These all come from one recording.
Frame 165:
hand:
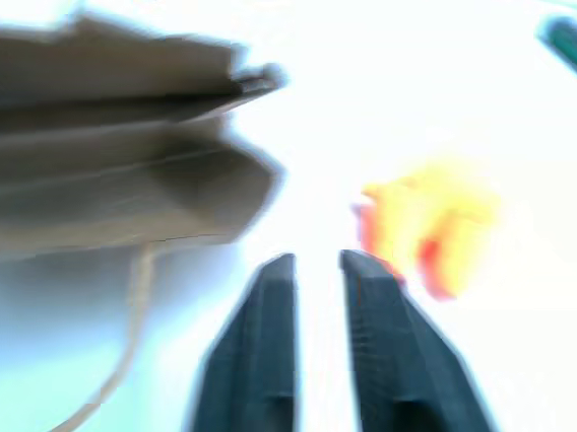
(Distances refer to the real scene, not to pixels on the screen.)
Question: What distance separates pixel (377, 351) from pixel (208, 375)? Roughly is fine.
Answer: 1 inch

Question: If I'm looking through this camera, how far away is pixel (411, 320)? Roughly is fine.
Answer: 3 inches

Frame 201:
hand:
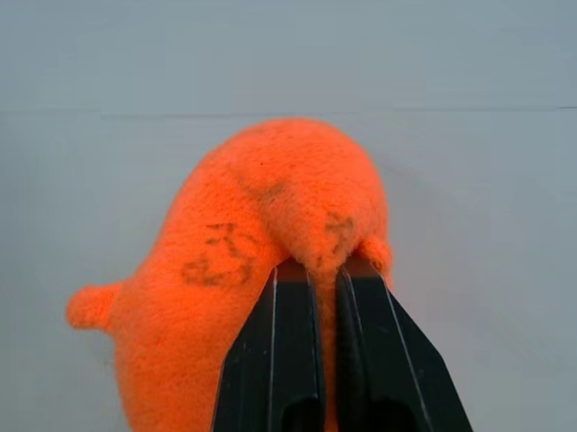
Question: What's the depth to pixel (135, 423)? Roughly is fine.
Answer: 4 inches

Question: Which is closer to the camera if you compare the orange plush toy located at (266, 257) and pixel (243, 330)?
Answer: pixel (243, 330)

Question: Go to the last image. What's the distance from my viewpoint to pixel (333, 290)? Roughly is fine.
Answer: 3 inches

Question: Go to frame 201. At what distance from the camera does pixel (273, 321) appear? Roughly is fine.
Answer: 3 inches

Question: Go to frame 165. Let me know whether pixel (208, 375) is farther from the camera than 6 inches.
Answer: no

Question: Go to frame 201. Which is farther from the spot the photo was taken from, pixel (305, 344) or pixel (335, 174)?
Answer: pixel (335, 174)

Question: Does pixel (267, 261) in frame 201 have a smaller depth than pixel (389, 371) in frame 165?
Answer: no

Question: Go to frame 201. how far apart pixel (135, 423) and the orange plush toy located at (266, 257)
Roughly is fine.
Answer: 2 inches

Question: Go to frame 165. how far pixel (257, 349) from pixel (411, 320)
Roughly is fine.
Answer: 1 inch

